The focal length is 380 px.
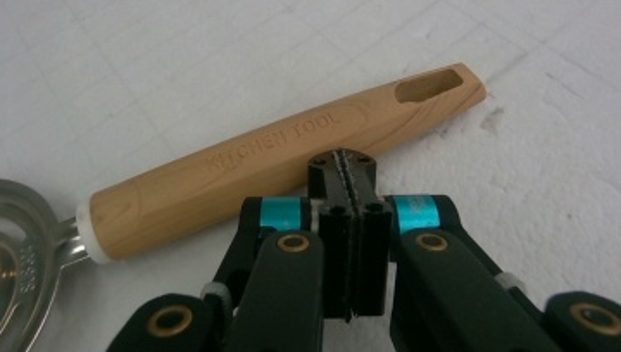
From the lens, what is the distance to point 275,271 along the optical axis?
0.060 metres

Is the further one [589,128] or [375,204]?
[589,128]

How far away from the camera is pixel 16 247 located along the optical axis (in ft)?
0.363

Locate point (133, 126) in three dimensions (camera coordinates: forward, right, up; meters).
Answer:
(0.130, -0.063, 0.017)

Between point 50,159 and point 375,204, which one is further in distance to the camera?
point 50,159

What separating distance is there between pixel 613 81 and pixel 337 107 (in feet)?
0.304

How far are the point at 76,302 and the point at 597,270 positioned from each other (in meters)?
0.142

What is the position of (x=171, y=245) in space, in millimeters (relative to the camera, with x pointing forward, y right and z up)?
(110, -41, -21)

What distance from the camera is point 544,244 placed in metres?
0.103

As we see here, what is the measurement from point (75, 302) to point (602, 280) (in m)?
0.143

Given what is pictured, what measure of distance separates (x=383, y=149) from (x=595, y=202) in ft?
0.199

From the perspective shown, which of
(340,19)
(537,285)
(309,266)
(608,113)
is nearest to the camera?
(309,266)

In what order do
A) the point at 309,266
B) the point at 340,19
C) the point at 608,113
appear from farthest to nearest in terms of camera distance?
the point at 340,19 > the point at 608,113 > the point at 309,266

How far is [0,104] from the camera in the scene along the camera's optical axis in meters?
0.141

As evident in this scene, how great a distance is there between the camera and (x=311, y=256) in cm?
6.4

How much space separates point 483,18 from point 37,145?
17.2 cm

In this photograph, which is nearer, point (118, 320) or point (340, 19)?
point (118, 320)

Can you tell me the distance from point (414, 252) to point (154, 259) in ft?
0.252

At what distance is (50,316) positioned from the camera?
10.3 centimetres

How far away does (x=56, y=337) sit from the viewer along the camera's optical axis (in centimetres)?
10.0

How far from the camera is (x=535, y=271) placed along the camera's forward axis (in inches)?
3.95

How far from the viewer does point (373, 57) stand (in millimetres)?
138

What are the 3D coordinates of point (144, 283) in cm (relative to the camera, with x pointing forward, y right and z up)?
(10.5, -4.7, -3.1)
